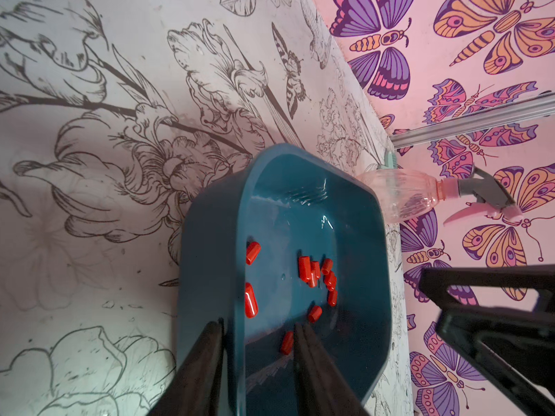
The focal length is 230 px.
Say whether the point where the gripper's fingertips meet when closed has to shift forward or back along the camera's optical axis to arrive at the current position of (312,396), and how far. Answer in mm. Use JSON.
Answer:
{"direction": "back", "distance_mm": 29}

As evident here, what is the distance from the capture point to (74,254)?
10.0 centimetres

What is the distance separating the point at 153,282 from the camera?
12.8 centimetres

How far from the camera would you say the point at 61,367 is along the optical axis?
0.306 ft

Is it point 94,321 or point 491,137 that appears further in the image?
point 491,137

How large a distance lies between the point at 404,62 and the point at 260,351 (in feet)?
1.89

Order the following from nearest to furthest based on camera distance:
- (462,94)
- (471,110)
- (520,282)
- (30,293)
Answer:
1. (30,293)
2. (520,282)
3. (462,94)
4. (471,110)

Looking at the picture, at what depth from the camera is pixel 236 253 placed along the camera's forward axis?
92mm

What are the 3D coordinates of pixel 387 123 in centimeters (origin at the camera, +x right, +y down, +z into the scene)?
(32.1, -23.4, 71.2)

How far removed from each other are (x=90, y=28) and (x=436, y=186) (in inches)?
15.92

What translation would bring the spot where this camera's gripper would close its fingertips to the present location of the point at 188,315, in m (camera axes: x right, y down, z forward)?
(-0.038, 0.003, 0.021)

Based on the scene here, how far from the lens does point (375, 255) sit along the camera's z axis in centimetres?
26.5

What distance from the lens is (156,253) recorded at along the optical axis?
13.0 cm

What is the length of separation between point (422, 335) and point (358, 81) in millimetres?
643

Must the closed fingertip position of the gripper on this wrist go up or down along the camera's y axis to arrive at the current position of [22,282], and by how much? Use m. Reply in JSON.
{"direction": "up", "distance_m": 0.021}

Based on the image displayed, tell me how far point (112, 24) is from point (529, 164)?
864 mm

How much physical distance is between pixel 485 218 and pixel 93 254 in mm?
823

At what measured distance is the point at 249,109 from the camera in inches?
8.25

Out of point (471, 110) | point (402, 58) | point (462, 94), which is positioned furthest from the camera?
point (471, 110)

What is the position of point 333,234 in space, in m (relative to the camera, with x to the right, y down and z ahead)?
(0.063, 0.029, 0.280)

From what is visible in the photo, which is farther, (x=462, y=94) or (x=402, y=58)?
(x=462, y=94)

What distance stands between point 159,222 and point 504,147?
85.0cm

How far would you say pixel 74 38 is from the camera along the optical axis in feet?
0.35

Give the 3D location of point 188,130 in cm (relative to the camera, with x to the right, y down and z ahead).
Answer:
(-6.2, -5.0, 15.5)

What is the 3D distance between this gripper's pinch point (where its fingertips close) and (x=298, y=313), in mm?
135

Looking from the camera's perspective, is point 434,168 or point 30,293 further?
point 434,168

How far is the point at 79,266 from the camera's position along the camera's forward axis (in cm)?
10.1
